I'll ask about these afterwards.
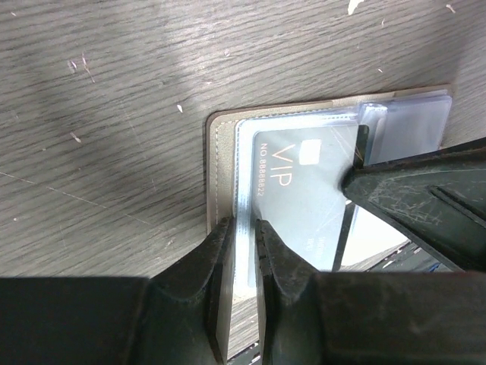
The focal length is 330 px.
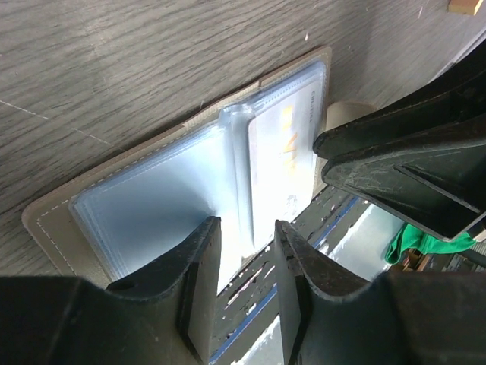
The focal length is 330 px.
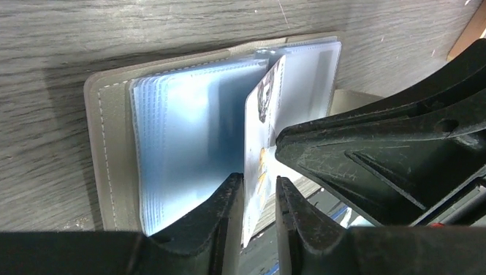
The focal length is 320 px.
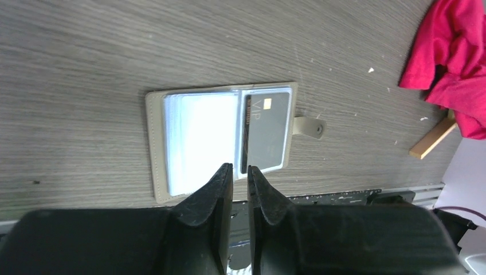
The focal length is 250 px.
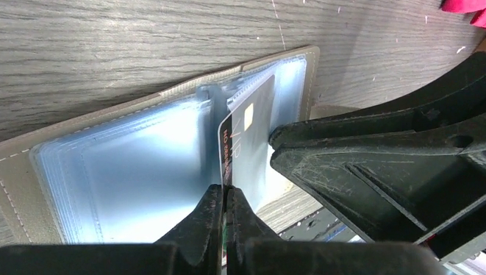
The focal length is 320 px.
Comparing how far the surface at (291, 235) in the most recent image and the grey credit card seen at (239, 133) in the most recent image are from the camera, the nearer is the grey credit card seen at (239, 133) in the most recent image.
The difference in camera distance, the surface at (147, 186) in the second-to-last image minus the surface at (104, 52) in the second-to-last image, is 5.4cm.
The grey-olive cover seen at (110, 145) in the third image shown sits 11.7cm from the camera.
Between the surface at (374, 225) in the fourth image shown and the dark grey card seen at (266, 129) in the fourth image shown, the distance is 23.2cm.
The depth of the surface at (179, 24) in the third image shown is 11.8cm.
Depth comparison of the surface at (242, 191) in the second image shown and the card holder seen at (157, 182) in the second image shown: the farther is the surface at (242, 191) in the second image shown.
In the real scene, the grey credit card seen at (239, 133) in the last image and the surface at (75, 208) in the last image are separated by 7.3cm, point to point.
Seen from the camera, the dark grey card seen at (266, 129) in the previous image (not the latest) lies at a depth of 26.4cm.
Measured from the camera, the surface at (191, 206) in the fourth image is 8.2cm away.
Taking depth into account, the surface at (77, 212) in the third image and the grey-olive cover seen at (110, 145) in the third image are 2.9cm apart.
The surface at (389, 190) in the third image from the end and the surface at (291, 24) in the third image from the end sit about 10.1cm from each other.
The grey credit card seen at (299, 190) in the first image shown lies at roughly 15.9cm from the camera.
